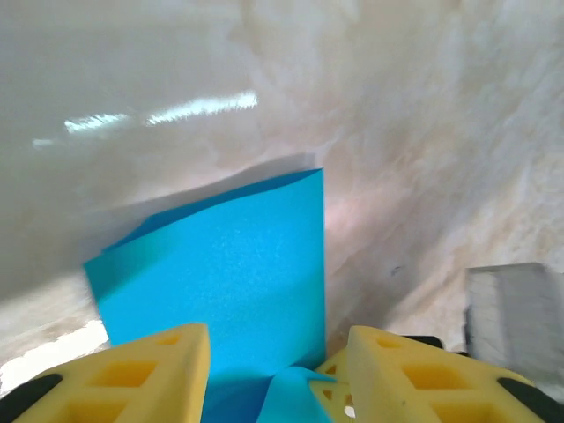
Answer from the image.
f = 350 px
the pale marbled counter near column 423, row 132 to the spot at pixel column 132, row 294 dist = 17 cm.
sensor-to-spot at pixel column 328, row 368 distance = 18 cm.
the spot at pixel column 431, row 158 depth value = 21 cm.
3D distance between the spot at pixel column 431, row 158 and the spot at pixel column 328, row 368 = 13 cm.
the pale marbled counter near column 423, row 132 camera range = 19 cm.
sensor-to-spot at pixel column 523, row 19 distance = 23 cm.
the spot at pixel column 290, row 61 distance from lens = 13 cm.
